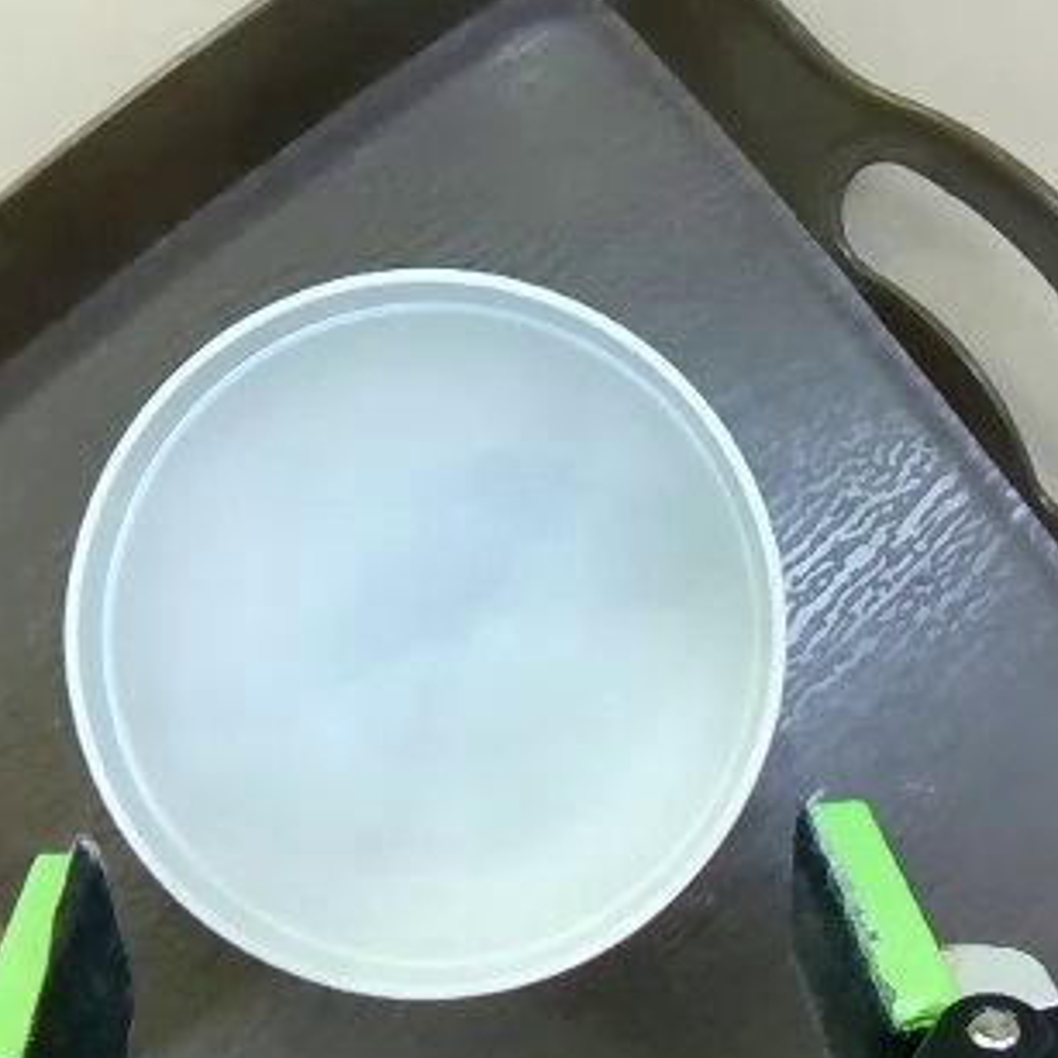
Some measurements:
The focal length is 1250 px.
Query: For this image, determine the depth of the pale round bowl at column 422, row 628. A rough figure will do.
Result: The pale round bowl at column 422, row 628 sits about 23 cm away.
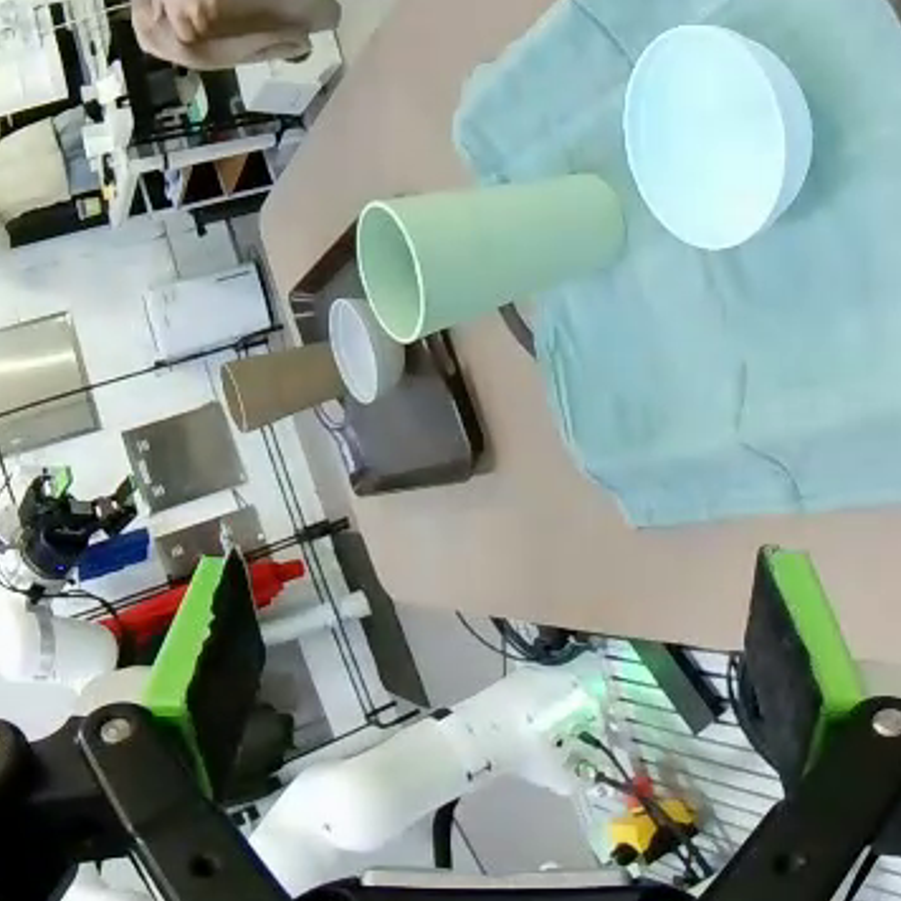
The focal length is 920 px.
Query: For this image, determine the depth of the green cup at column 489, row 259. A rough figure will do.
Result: The green cup at column 489, row 259 sits about 54 cm away.
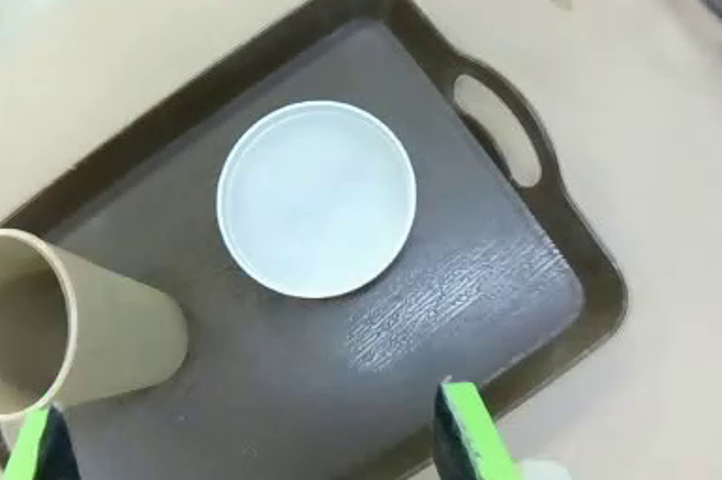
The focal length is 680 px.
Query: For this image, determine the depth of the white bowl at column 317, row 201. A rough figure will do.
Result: The white bowl at column 317, row 201 sits about 42 cm away.
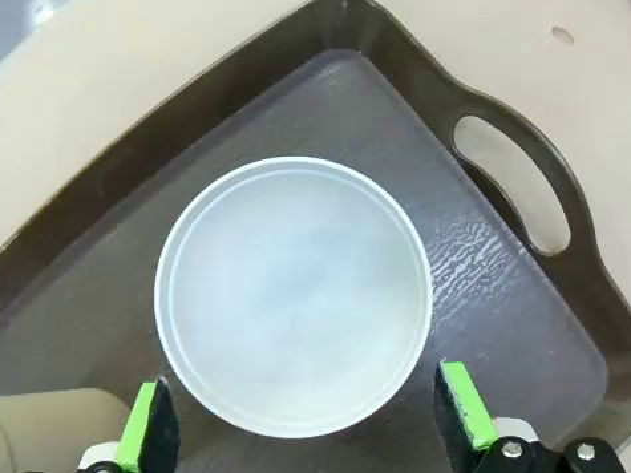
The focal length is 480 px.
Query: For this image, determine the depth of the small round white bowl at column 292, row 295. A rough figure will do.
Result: The small round white bowl at column 292, row 295 sits about 23 cm away.
